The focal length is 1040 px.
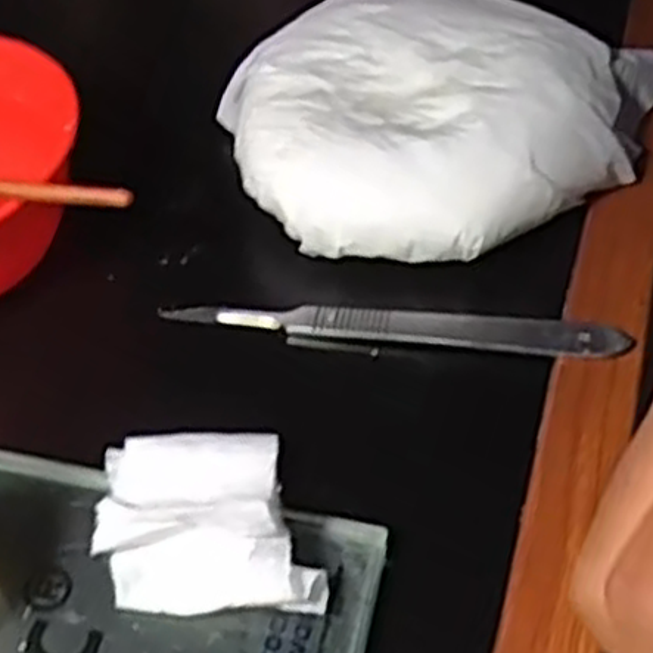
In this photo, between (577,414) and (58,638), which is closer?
(58,638)

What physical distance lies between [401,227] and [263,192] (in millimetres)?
48

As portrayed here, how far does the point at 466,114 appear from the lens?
1.082 feet

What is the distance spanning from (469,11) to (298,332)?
0.127 meters

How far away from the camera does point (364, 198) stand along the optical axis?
31.7cm

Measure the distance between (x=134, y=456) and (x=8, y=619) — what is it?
52 millimetres

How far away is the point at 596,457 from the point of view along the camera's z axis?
0.287 metres

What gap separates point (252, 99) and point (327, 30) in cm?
3.8

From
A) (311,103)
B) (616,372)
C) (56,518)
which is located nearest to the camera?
(56,518)

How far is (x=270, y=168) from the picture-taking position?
1.086 ft

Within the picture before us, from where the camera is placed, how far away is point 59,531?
27.6 centimetres

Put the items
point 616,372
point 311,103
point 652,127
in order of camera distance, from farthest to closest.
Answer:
1. point 652,127
2. point 311,103
3. point 616,372

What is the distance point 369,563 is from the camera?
0.873 ft

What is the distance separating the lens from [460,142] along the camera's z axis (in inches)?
12.62

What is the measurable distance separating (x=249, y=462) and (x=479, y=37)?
6.45 inches

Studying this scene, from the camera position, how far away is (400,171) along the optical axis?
31.7cm

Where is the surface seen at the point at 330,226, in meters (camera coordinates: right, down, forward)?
(0.001, -0.031, 0.322)

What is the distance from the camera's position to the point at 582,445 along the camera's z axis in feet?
0.948

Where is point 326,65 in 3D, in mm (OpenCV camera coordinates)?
(0, -88, 351)

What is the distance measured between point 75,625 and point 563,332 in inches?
6.34

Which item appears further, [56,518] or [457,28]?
[457,28]

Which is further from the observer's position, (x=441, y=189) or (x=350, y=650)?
(x=441, y=189)

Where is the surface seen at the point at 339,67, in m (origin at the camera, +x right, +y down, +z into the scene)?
(0.004, -0.087, 0.351)
